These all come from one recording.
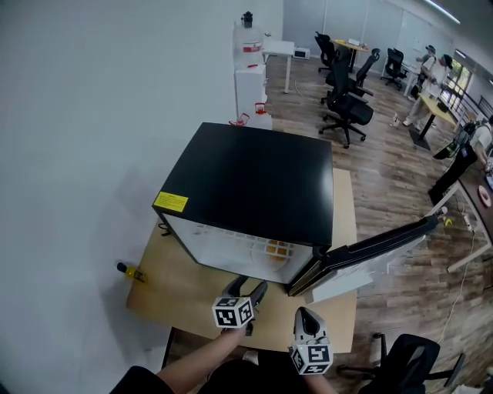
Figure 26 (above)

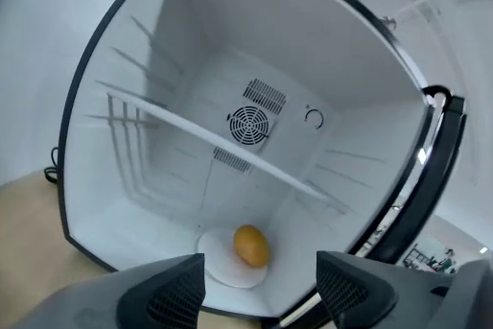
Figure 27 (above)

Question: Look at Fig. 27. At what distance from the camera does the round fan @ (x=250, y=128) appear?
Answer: 11.0 in

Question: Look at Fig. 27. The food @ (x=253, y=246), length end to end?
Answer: 3.8 in

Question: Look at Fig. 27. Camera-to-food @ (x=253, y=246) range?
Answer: 10.7 in

